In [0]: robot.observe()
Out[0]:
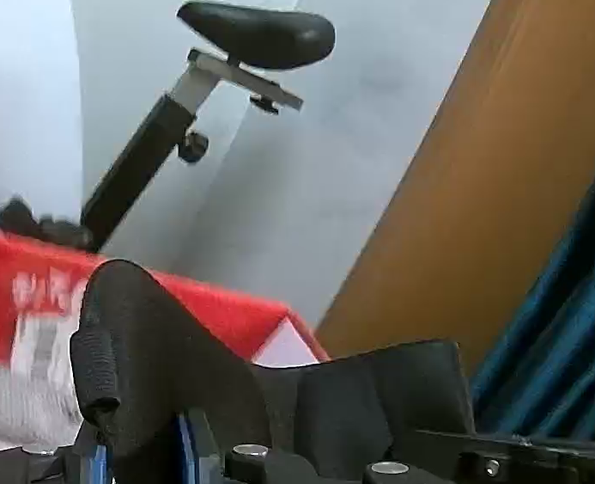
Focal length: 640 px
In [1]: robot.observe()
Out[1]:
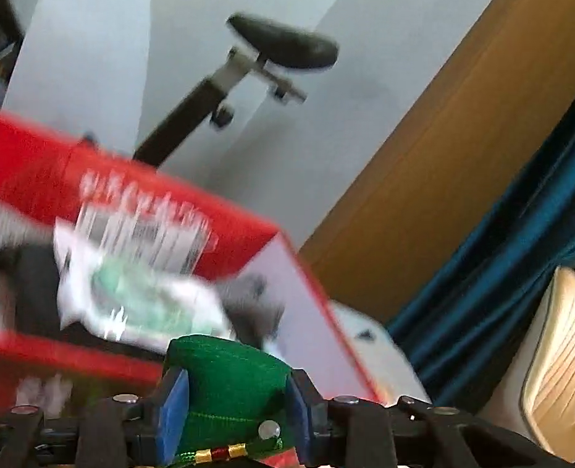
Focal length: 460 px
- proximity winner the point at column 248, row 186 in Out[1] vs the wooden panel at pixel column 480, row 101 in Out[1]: The wooden panel at pixel column 480, row 101 in Out[1]
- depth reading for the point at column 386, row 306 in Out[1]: 106.9 centimeters
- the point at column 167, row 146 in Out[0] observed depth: 100.5 centimeters
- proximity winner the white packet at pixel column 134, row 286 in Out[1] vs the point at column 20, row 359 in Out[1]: The point at column 20, row 359 in Out[1]
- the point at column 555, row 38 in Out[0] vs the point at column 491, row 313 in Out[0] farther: The point at column 491, row 313 in Out[0]
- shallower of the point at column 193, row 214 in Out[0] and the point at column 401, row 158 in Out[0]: The point at column 401, row 158 in Out[0]
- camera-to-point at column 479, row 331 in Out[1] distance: 89.3 centimeters
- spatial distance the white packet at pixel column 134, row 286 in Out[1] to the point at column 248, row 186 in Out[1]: 92.1 centimeters
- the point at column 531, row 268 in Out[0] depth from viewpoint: 101.5 centimeters
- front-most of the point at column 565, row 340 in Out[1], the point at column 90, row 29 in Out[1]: The point at column 565, row 340 in Out[1]
